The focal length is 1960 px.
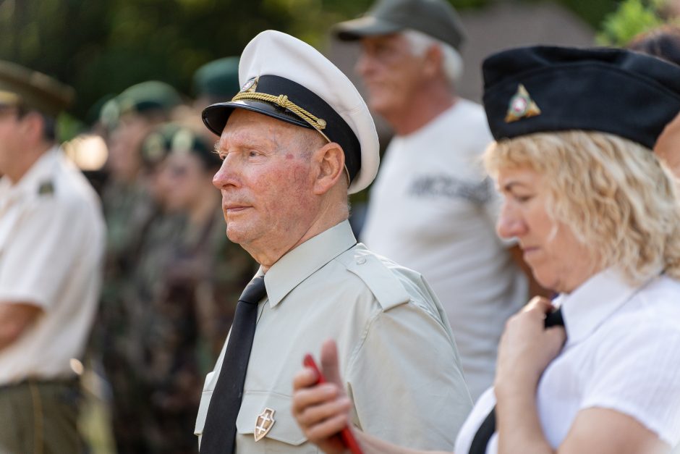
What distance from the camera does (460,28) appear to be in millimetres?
10148

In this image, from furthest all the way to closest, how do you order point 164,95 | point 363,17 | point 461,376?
point 164,95 → point 363,17 → point 461,376

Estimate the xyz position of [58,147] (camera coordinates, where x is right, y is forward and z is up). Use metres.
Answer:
(-1.44, 10.04, 0.41)

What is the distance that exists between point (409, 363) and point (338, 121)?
803 millimetres

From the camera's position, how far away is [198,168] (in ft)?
41.0

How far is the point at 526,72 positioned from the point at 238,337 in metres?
1.11

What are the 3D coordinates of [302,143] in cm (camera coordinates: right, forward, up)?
(-10, 516, 22)

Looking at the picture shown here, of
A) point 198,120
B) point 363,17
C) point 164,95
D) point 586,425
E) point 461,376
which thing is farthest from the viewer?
point 164,95

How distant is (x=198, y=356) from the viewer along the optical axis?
11.8m

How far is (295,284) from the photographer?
16.9ft

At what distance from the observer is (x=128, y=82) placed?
26156mm

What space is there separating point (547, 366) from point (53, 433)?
483cm

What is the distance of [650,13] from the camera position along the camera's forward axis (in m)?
7.37

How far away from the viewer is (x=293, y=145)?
5.15 metres

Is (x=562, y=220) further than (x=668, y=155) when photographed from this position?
No

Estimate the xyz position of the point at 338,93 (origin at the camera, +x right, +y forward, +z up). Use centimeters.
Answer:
(0, 525, 36)

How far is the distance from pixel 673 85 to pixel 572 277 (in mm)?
504

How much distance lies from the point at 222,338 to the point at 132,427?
2.38 metres

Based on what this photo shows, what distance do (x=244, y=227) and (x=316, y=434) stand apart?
1.52m

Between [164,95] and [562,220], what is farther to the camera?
[164,95]

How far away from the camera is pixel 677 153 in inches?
210

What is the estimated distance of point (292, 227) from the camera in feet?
17.0

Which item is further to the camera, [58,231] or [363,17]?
[363,17]
